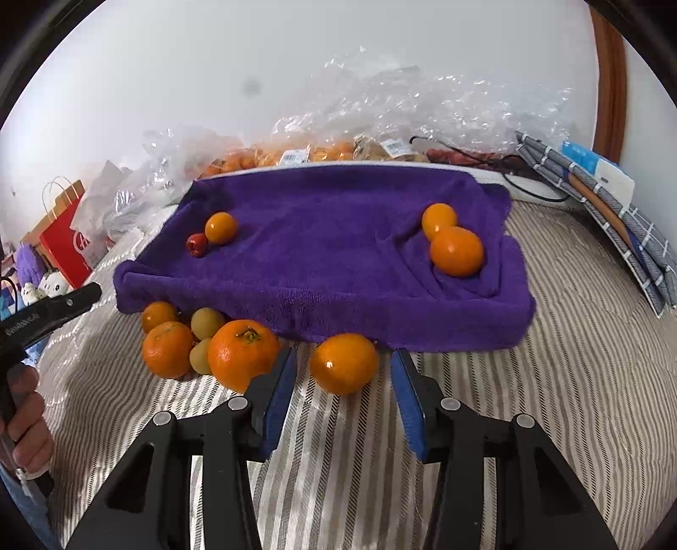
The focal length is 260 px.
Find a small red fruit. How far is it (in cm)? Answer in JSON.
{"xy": [196, 243], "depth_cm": 23.1}
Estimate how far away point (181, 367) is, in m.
0.141
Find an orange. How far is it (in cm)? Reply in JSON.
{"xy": [344, 361], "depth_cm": 12.2}
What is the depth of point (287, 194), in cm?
30.6
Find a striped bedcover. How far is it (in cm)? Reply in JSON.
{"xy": [339, 499], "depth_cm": 9.5}
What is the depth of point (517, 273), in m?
0.142
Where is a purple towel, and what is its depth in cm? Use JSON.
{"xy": [328, 254], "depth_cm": 21.9}
